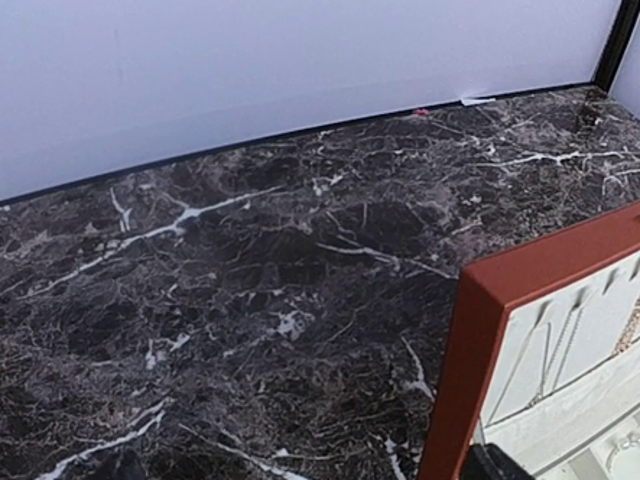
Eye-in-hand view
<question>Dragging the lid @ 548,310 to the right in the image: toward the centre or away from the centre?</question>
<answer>away from the centre</answer>
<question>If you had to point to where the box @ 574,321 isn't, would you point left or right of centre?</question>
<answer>left</answer>
